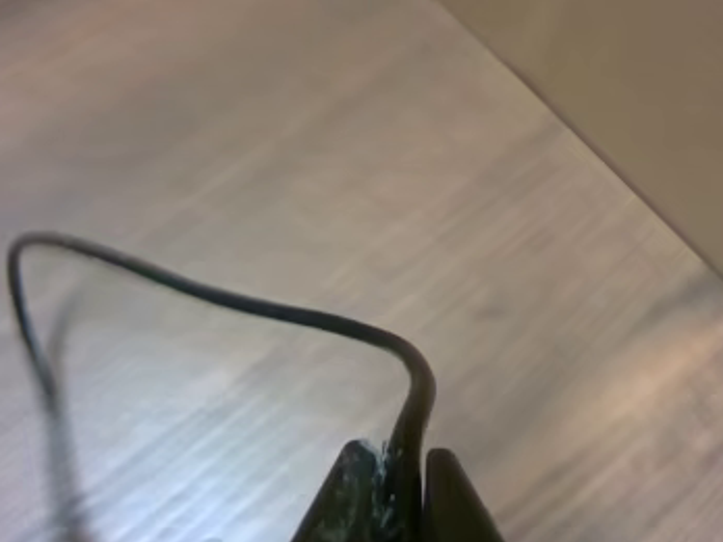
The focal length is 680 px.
1. please estimate depth for point (680, 530)
Use inches.
Estimated at 12.6 inches.
2. Order point (11, 410) and point (131, 5) by distance to the camera: which is closest?
Going with point (11, 410).
3. Could you estimate how far point (208, 200) is from the camera? Use inches.
Roughly 14.3 inches from the viewpoint.
4. More than 25 inches between the camera and point (539, 127)? (Y/N)
N
5. Find the distance between point (445, 144) and the camera. Use inches.
It's roughly 14.9 inches from the lens.
